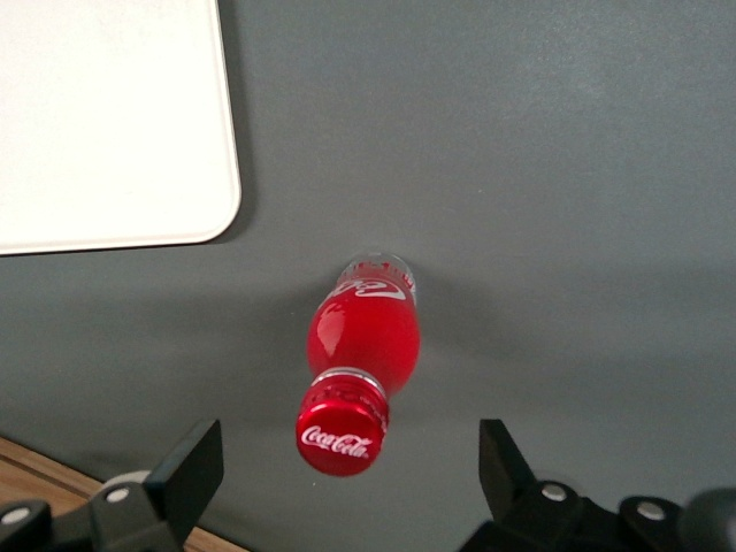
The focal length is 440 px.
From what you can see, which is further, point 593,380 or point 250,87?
point 593,380

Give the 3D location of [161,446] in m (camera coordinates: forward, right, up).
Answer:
(0.341, -0.164, -0.132)

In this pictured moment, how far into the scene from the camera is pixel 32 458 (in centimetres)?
34.2

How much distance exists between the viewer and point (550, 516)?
8.7 centimetres

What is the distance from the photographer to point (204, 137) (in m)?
0.287

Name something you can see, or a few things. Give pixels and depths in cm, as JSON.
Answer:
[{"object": "tray", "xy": [104, 116], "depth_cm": 28.8}, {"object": "cap", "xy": [342, 437], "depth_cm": 12.8}]

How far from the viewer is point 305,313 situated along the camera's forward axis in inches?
12.28

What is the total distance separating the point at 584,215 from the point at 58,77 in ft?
1.162

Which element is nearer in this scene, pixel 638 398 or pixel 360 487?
pixel 638 398

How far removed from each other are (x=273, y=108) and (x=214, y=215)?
0.264 ft

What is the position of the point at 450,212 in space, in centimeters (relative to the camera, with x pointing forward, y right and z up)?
(29.2, 5.1, 4.2)

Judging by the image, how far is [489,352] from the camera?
0.311 meters

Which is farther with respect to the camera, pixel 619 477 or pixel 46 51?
pixel 619 477

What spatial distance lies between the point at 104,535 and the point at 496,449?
9.0 centimetres

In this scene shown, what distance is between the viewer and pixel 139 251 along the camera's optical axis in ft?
1.011

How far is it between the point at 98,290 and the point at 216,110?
155 mm

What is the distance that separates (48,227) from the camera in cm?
30.6

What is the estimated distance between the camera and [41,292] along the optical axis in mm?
319
